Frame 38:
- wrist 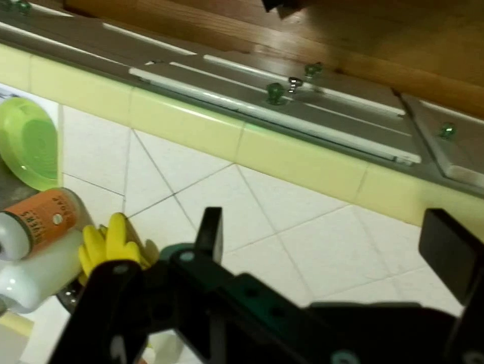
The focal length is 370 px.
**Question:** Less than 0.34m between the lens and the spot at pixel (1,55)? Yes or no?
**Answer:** no

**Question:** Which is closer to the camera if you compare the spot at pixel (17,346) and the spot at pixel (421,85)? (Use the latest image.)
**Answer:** the spot at pixel (17,346)

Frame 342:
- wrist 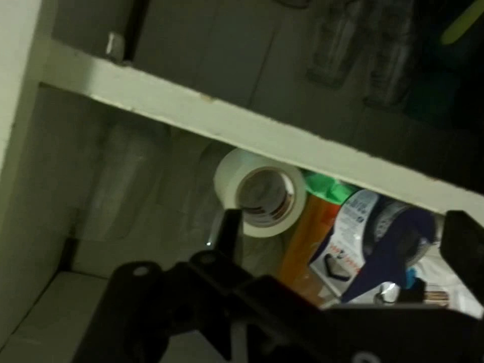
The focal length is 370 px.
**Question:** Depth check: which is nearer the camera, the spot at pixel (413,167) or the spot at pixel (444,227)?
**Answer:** the spot at pixel (444,227)

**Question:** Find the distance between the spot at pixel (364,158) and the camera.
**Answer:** about 0.228m

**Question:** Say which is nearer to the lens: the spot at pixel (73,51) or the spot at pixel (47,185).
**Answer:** the spot at pixel (73,51)

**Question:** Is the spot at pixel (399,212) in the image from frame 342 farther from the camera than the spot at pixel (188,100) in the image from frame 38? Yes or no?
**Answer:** no

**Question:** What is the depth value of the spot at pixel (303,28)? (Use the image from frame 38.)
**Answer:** about 1.229m

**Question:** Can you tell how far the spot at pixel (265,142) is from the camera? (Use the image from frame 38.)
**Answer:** about 0.446m

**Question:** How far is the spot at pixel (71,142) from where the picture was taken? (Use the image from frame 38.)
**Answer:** about 0.543m

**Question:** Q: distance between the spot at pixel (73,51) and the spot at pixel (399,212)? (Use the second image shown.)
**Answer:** about 0.223m

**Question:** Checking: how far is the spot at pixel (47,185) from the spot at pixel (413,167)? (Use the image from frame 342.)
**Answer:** about 0.492m

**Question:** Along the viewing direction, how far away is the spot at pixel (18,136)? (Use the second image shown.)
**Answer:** about 0.184m

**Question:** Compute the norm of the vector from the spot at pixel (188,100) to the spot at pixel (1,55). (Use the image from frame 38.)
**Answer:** about 0.283m

